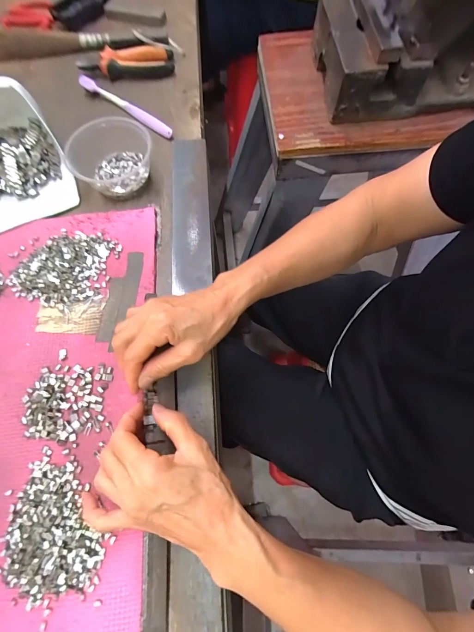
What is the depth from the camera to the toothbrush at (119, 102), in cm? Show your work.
Edges: (78, 78), (172, 135)
True size parallel to the image plane ≈ 16.7 cm
Apparent size = √((172 − 78)² + (135 − 78)²) = 110 px
Focal length ≈ 300 px
Depth = focal length × true size / apparent size = 300 × 16.7 / 110 = 45.5 cm
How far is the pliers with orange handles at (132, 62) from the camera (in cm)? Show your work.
Edges: (77, 64), (174, 61)
True size parallel to the image plane ≈ 15.6 cm
Apparent size = √((174 − 77)² + (64 − 61)²) = 97 px
Depth = focal length × true size / apparent size = 300 × 15.6 / 97 = 48.2 cm
